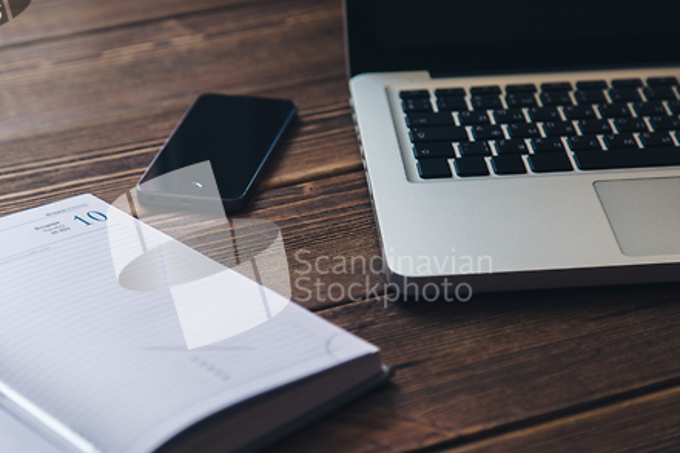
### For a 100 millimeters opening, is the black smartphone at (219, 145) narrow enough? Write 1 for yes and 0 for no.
1

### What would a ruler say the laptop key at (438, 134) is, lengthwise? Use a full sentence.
The real-world length of the laptop key at (438, 134) comes to approximately 32 millimeters.

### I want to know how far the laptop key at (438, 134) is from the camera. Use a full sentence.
The picture puts the laptop key at (438, 134) at a depth of 511 millimeters.

